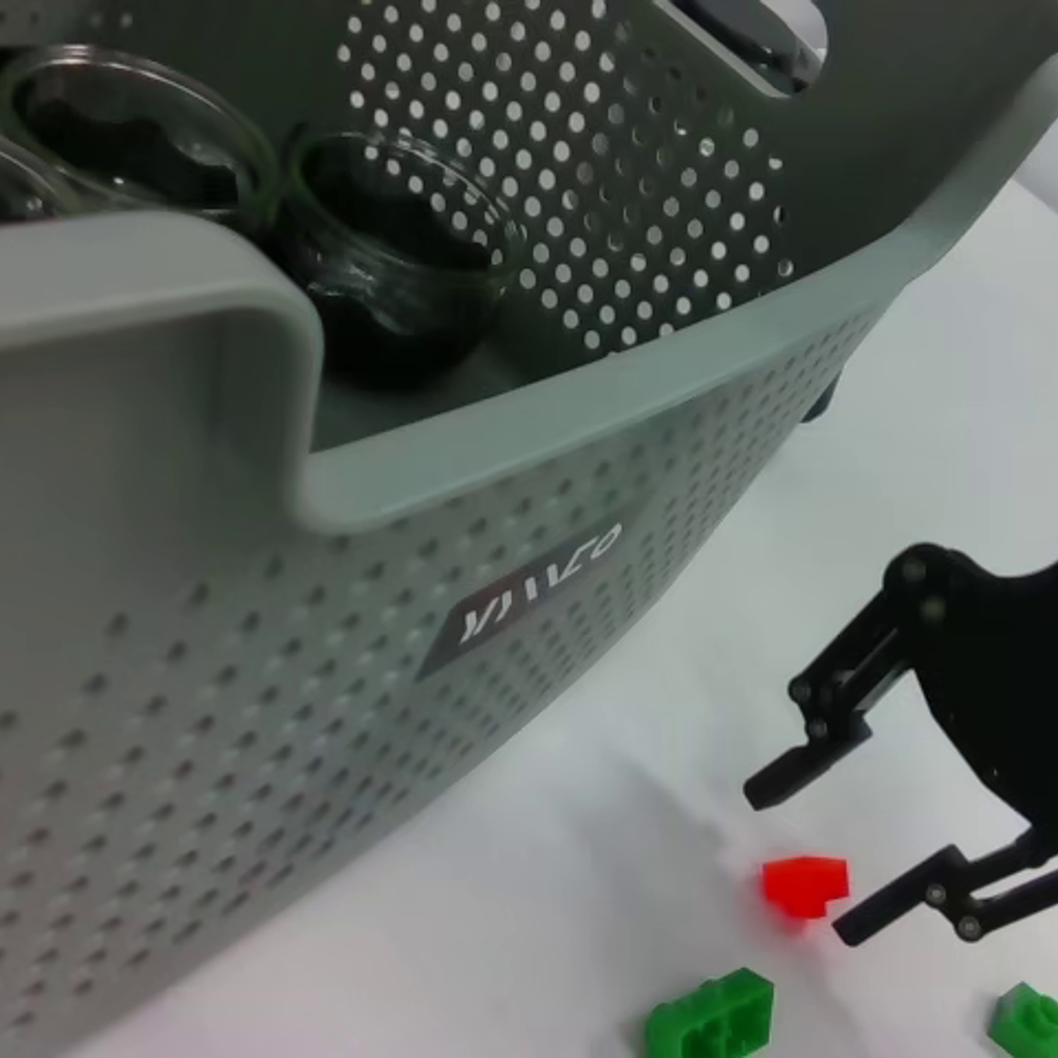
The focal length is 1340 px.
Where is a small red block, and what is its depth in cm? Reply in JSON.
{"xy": [803, 880], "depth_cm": 34.0}
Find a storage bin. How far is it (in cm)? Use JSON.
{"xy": [150, 662], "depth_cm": 14.7}
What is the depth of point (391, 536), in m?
0.167
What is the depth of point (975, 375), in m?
0.631
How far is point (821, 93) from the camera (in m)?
0.360
